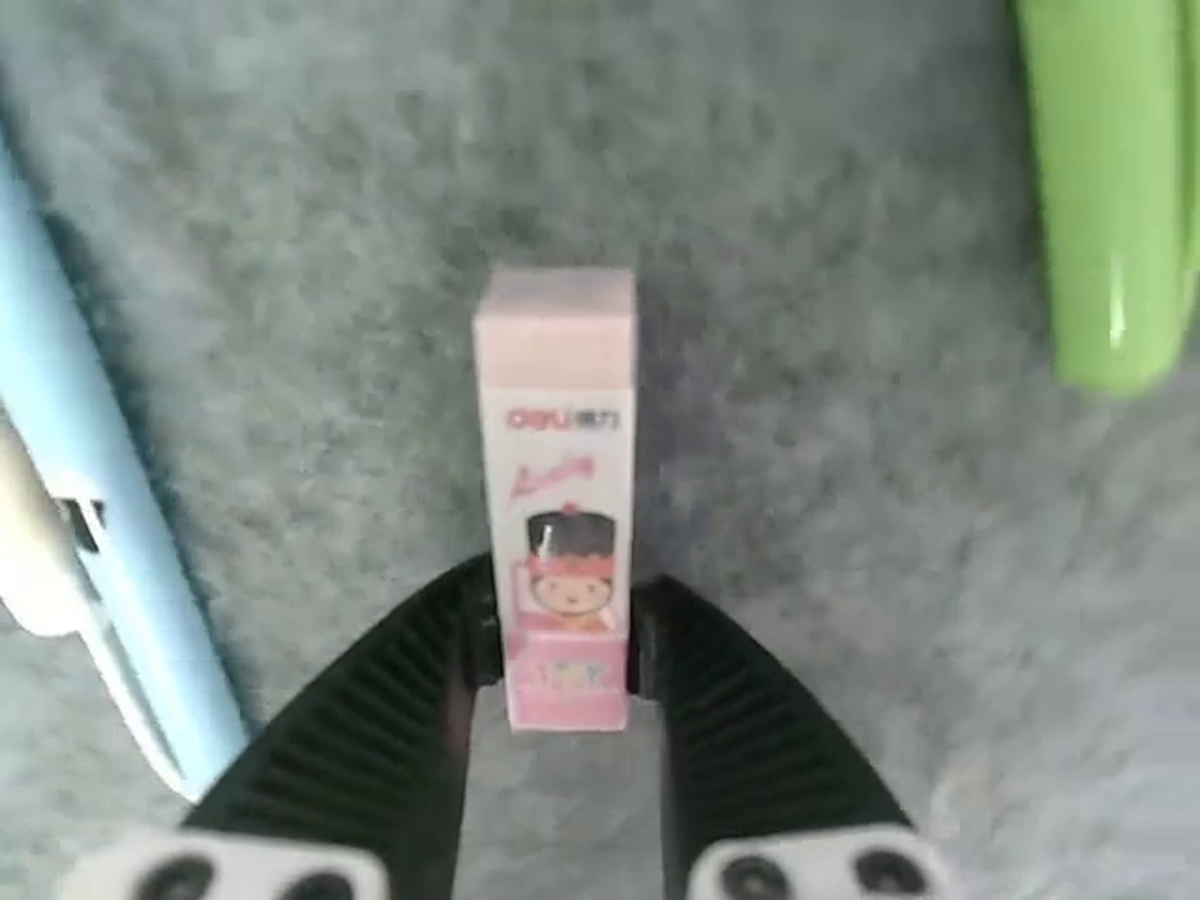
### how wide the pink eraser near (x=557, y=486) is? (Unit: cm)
1.6

